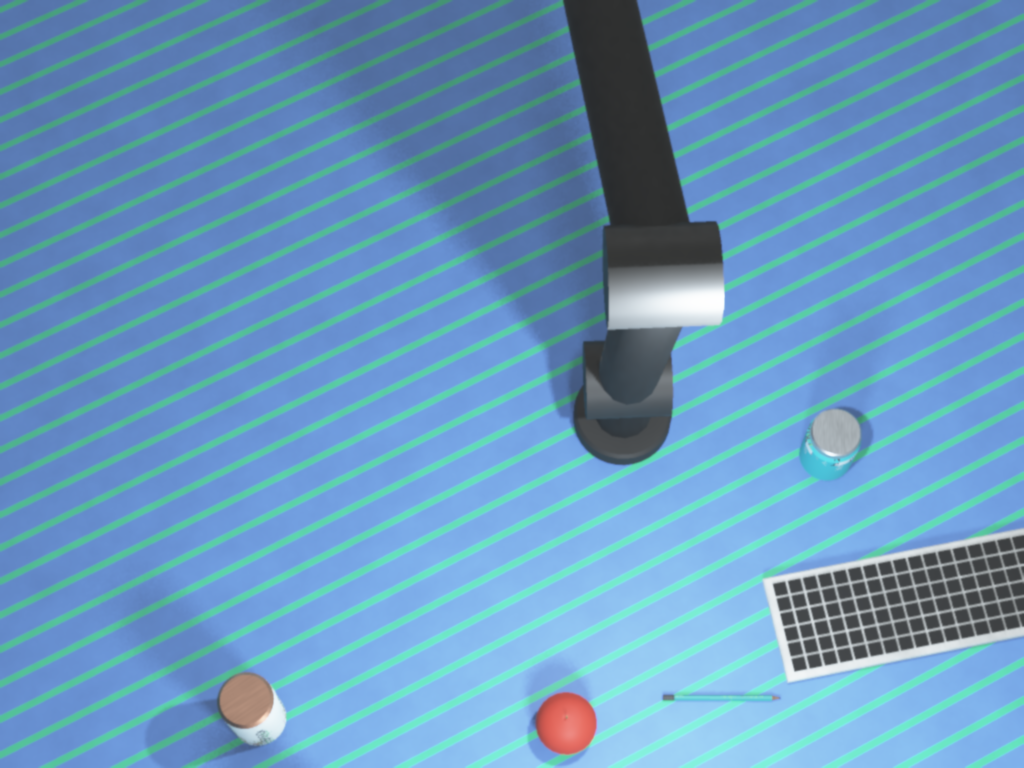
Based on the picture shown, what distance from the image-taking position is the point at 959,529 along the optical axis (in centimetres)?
238.4

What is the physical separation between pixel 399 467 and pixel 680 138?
59.3cm

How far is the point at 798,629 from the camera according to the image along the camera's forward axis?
2328mm

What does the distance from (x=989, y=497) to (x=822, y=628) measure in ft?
0.92

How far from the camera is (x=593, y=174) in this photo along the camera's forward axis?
256.0 cm

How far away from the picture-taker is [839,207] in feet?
8.33

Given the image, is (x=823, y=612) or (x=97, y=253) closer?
(x=823, y=612)

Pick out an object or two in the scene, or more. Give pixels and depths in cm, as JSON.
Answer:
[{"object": "jar", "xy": [830, 444], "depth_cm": 232.1}, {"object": "can", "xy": [251, 708], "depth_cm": 219.4}]

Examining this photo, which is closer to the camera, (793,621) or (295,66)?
(793,621)

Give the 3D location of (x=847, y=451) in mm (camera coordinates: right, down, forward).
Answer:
(407, 82, 2317)

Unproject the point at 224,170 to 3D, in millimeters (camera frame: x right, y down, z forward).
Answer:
(-386, -287, 2568)

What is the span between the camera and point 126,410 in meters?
2.45

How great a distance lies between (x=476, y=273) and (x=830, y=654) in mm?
670

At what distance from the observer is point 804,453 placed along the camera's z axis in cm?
237.5

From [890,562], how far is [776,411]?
0.24m

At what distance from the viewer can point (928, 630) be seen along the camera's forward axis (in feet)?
7.63

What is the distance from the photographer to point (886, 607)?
2.34 m

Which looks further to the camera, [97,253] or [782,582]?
[97,253]
